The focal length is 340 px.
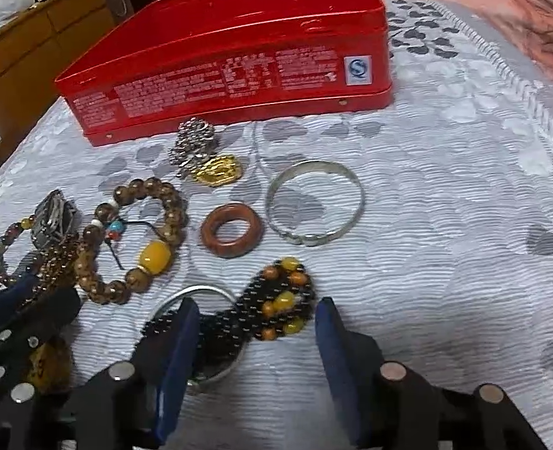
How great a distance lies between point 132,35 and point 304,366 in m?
0.361

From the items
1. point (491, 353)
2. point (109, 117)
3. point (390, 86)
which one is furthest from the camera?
point (109, 117)

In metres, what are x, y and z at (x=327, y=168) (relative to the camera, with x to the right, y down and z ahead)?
(0.027, -0.029, 0.176)

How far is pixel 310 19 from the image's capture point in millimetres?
164

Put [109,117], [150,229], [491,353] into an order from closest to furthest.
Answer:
1. [491,353]
2. [150,229]
3. [109,117]

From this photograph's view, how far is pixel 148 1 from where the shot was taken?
6.081 ft

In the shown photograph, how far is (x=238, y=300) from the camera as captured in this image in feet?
0.427

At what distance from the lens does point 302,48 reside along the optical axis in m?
0.179

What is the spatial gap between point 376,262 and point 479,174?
78 millimetres

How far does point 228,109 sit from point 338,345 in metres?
0.173

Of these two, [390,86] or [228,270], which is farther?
[390,86]

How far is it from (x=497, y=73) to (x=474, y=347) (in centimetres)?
22.6

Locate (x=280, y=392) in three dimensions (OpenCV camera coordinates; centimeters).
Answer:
(0.2, 5.9, 11.0)

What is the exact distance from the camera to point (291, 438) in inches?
3.84

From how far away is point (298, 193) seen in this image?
17.1 cm

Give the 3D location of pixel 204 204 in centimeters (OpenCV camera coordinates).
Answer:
(-3.8, -1.1, 18.0)

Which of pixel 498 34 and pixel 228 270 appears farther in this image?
pixel 498 34

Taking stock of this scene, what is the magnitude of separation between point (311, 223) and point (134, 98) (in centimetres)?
15.6

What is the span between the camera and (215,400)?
0.367ft

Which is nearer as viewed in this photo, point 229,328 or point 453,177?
point 229,328

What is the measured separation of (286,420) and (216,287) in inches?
2.55

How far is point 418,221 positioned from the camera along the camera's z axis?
145 mm

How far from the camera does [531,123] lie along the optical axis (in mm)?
171
